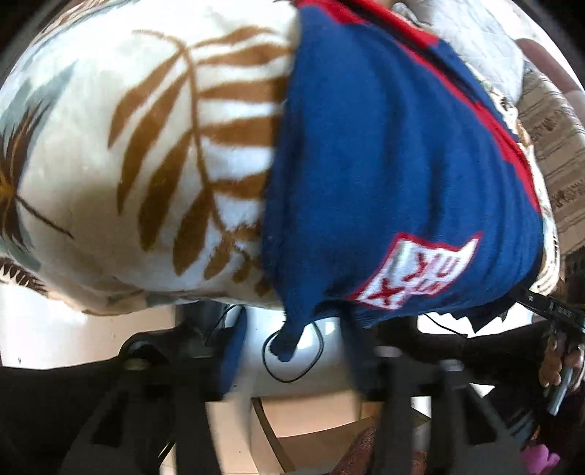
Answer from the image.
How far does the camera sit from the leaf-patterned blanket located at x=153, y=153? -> 6.3 centimeters
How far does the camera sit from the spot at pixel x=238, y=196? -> 7.7 centimeters
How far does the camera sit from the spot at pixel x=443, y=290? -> 11.3 centimeters
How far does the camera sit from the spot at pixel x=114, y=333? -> 40.2 centimeters
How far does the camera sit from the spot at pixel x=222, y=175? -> 7.2 centimeters
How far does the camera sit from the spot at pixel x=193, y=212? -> 7.8 centimeters
